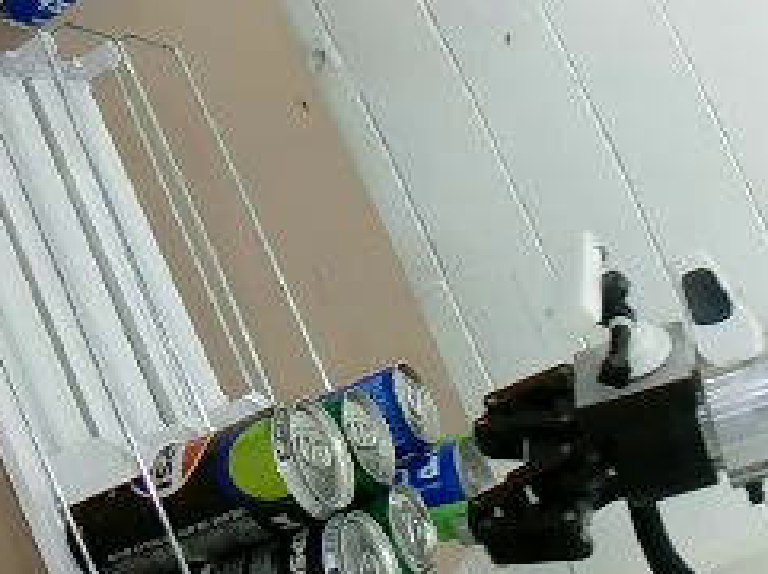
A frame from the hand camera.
Can u tell how long the dark-labelled can at <269, 476> is
Use centimeters.
The true length of the dark-labelled can at <269, 476>, not its pixel size, is 14 cm.
how wide the dark-labelled can at <269, 476> is? Use centimeters.
To grasp the dark-labelled can at <269, 476>, the gripper must open about 5 cm.
How far is the rack at <103, 342> from the dark-labelled can at <269, 476>? Use centimeters.
The direct distance between the rack at <103, 342> and the dark-labelled can at <269, 476> works out to 20 cm.
closest to cam between the dark-labelled can at <269, 476> and the rack?
When the dark-labelled can at <269, 476> and the rack are compared by distance to the camera, the closer is the dark-labelled can.
